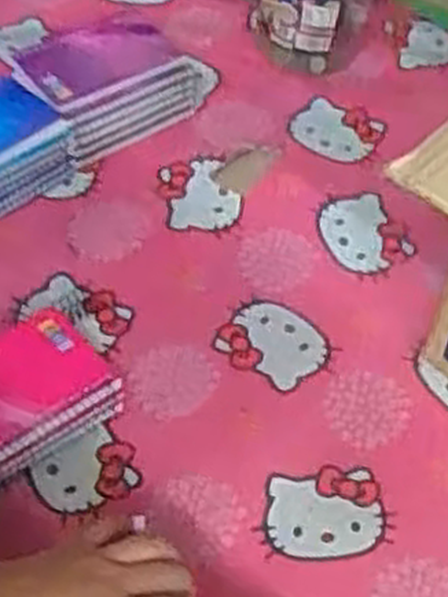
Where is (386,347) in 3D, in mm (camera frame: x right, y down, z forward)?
(124, 38, 776)

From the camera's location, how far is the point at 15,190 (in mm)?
807

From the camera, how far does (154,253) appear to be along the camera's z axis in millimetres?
810

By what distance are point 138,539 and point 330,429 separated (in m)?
0.23

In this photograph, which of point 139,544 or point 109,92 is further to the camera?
point 109,92

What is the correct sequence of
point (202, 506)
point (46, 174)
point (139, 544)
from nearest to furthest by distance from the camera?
point (139, 544) < point (202, 506) < point (46, 174)

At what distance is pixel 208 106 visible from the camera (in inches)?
36.29

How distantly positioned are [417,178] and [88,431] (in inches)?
12.49

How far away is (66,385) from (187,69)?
13.15 inches

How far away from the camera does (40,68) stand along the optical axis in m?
0.86

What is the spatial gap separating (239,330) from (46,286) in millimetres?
153

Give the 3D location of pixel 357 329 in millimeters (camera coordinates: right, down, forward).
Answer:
(103, 24, 784)

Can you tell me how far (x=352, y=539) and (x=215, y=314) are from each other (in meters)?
0.20

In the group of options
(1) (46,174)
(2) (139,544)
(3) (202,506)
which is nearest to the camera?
(2) (139,544)

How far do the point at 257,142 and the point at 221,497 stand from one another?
0.35m

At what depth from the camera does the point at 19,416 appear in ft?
2.19

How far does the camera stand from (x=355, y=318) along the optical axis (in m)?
0.79

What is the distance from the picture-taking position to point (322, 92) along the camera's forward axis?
940 mm

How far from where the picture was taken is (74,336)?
0.72m

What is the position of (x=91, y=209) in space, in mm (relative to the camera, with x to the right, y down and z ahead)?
(-109, -72, 834)

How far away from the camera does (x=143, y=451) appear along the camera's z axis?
0.69m

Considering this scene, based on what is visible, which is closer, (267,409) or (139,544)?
(139,544)
